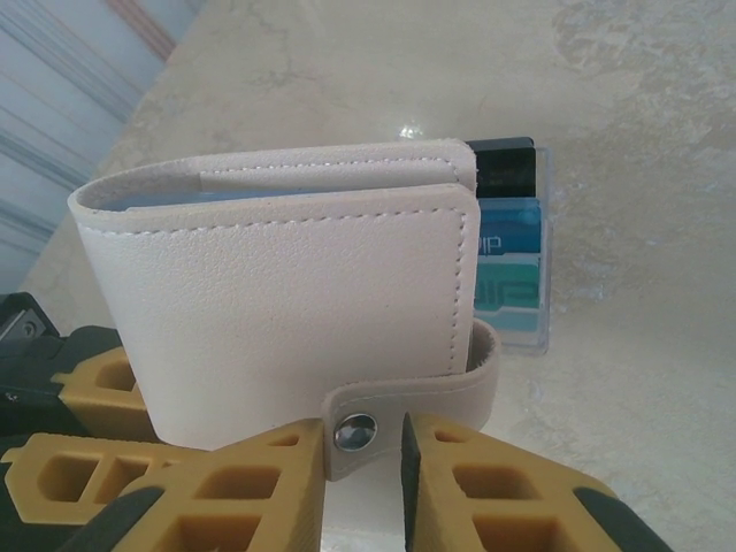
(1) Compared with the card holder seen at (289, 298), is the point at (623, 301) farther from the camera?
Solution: Yes
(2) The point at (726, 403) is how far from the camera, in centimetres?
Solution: Approximately 25.4cm.
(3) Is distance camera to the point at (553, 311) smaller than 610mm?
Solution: Yes
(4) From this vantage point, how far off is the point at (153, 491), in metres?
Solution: Maybe 0.063m.
